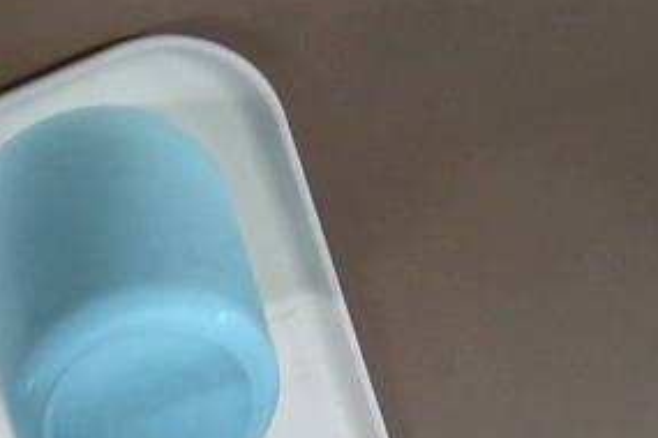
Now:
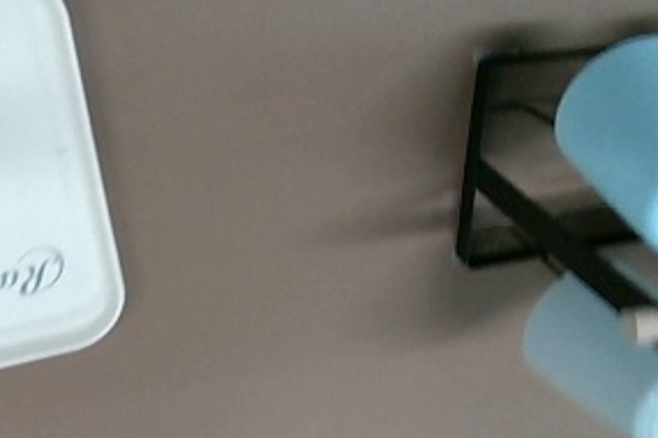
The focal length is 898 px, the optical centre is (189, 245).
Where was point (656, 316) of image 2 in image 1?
out of view
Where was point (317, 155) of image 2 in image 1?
out of view
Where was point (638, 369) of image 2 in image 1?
out of view
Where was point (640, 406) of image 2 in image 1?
out of view
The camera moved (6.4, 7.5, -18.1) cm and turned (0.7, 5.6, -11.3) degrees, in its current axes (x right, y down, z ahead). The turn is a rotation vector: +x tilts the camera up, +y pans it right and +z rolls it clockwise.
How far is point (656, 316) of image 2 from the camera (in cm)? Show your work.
Same point in image 1: out of view, so can't triangulate
Depth by eye ≈ 36.9 cm
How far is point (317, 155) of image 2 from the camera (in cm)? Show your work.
Same point in image 1: out of view, so can't triangulate
Depth by eye ≈ 49.8 cm
